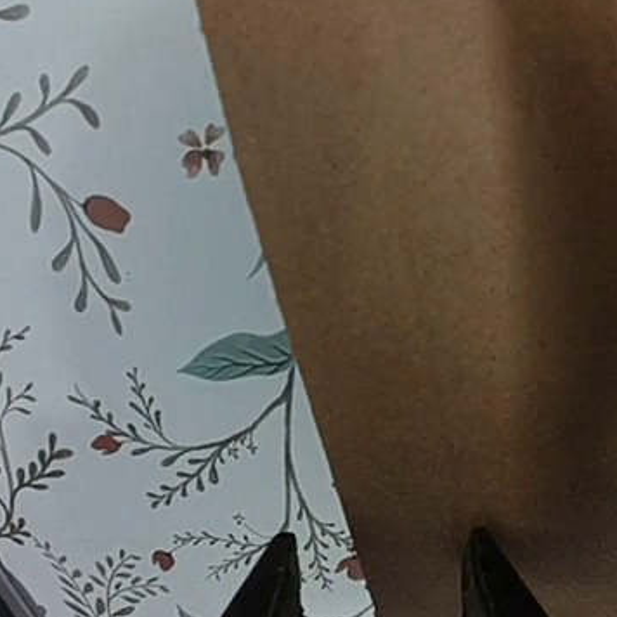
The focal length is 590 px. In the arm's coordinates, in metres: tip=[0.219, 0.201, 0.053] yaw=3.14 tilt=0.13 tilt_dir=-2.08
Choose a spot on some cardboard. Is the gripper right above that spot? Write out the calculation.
Cardboard: pixel (572, 101)
Where the gripper would land: (365, 415)
Error right in the image: about 0.036 m
Error up in the image: about 0.074 m
Image right, in the arm's axes = (cos(yaw), sin(yaw)) = (cos(3.14), sin(3.14)) = (-1.000, 0.002)
Image up, in the arm's axes = (-sin(yaw), cos(yaw)) = (-0.002, -1.000)
Move = error right * image right + error up * image up = 0.036 * (-1.000, 0.002) + 0.074 * (-0.002, -1.000) = (-0.036, -0.074) m
New position = tip + move = (0.219, 0.201) + (-0.036, -0.074) = (0.183, 0.127) m
Length of the move = sqrt((-0.036)^2 + (-0.074)^2) = 0.082 m
Lined up (within 0.02 m)? 0.082 >= 0.02, so no
